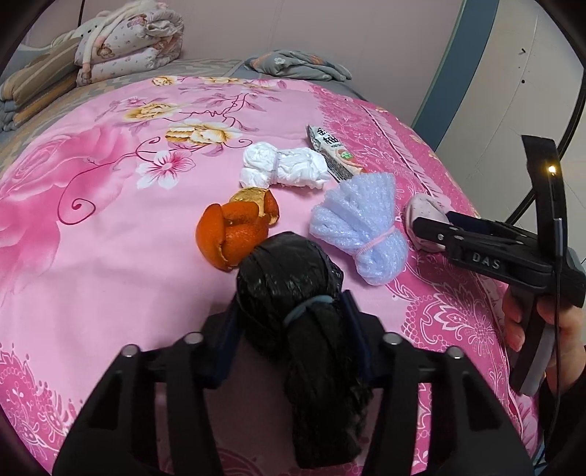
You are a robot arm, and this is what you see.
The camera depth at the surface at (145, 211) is 15 cm.
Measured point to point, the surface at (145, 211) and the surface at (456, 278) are 29 cm apart.
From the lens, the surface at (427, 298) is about 15 cm away.
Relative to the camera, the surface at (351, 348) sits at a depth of 8 cm.
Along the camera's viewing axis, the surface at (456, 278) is 17 cm out.
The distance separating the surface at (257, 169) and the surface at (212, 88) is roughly 36 cm.
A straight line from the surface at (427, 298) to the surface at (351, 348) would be 11 cm long.
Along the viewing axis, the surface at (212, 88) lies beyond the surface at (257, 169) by 20 cm.
